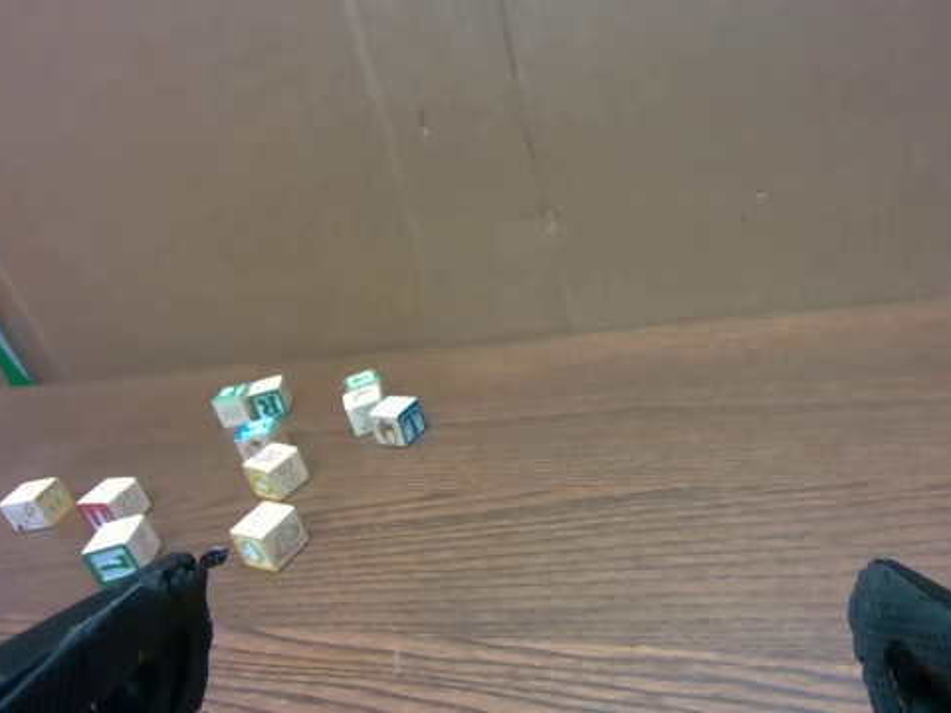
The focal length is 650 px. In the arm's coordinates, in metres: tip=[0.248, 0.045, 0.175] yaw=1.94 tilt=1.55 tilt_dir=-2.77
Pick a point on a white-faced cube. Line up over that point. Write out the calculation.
White-faced cube: at (399, 424)
Where the gripper would land: below the picture
Error right in the picture ≈ -0.155 m
Error up in the picture ≈ 0.361 m
Picture right, in the arm's axes = (cos(yaw), sin(yaw)) = (cos(1.94), sin(1.94)) = (-0.361, 0.933)
Picture up, in the arm's axes = (-sin(yaw), cos(yaw)) = (-0.933, -0.361)
Move = error right · picture right + error up · picture up = -0.155 · (-0.361, 0.933) + 0.361 · (-0.933, -0.361) = (-0.281, -0.275) m
Target = tip + move = (0.248, 0.045) + (-0.281, -0.275) = (-0.033, -0.230) m
Distance to move = √((-0.281)² + (-0.275)²) = 0.393 m
Lined up before the move (within 0.02 m)? 0.393 ≥ 0.02, so no
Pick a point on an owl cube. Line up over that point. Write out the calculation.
Owl cube: at (270, 535)
Where the gripper would land: below the picture
Error right in the picture ≈ -0.212 m
Error up in the picture ≈ 0.240 m
Picture right, in the arm's axes = (cos(yaw), sin(yaw)) = (cos(1.94), sin(1.94)) = (-0.361, 0.933)
Picture up, in the arm's axes = (-sin(yaw), cos(yaw)) = (-0.933, -0.361)
Move = error right · picture right + error up · picture up = -0.212 · (-0.361, 0.933) + 0.240 · (-0.933, -0.361) = (-0.147, -0.284) m
Target = tip + move = (0.248, 0.045) + (-0.147, -0.284) = (0.101, -0.239) m
Distance to move = √((-0.147)² + (-0.284)²) = 0.320 m
Lined up before the move (within 0.02 m)? 0.320 ≥ 0.02, so no
